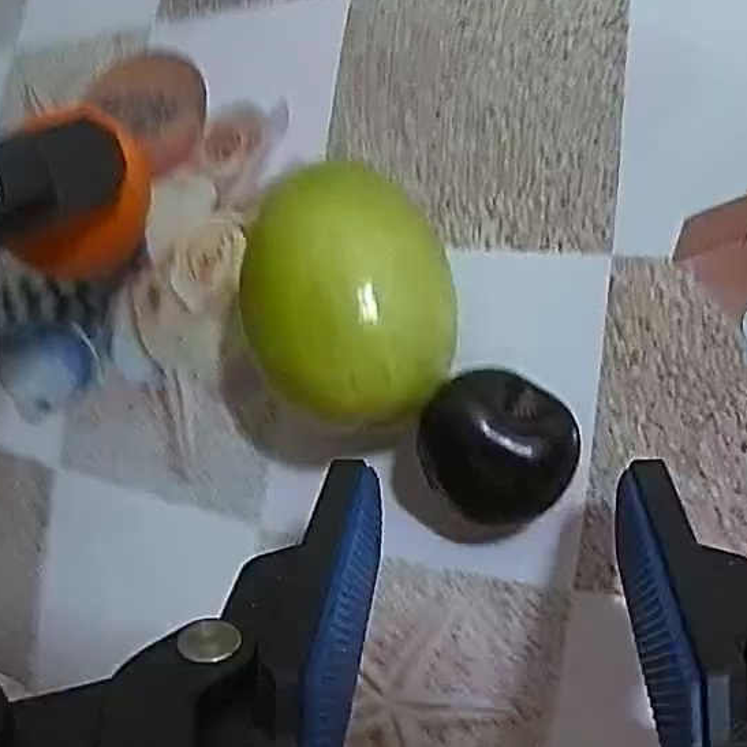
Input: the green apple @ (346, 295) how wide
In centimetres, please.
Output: 4 cm
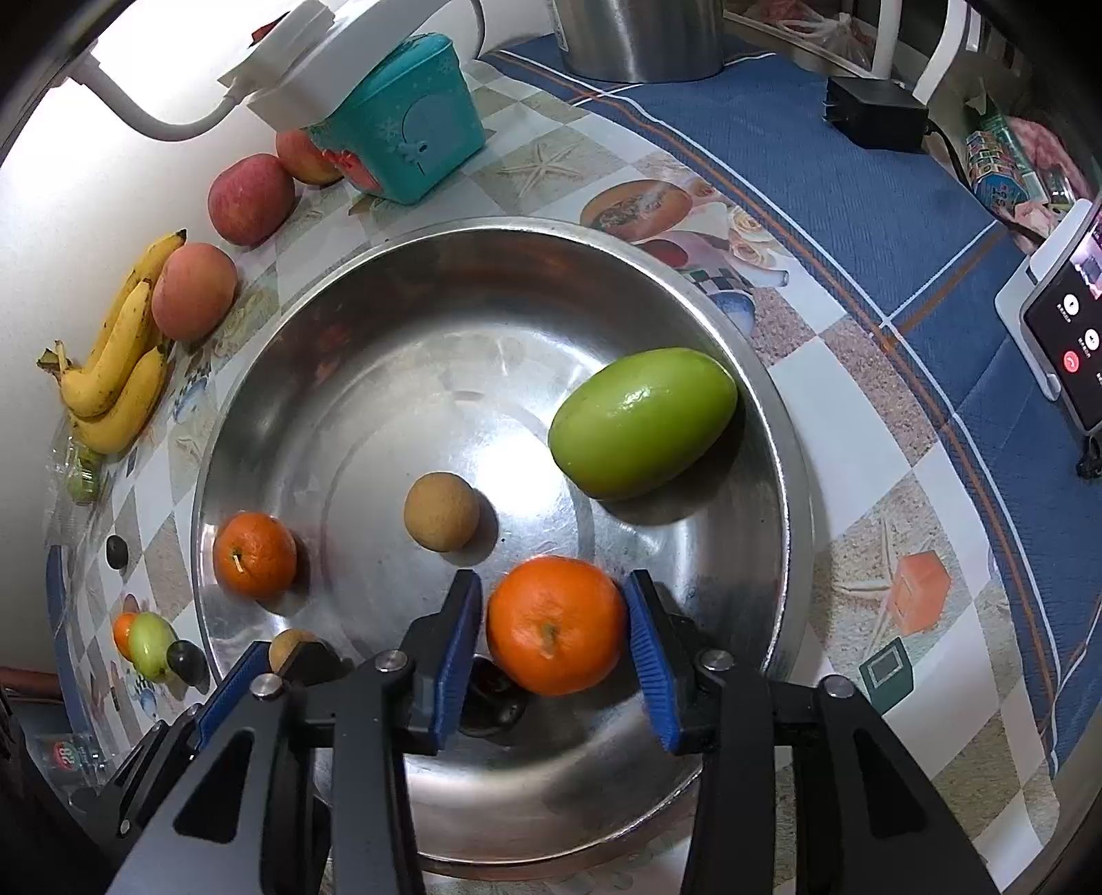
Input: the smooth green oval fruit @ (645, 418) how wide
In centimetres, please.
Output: 3 cm
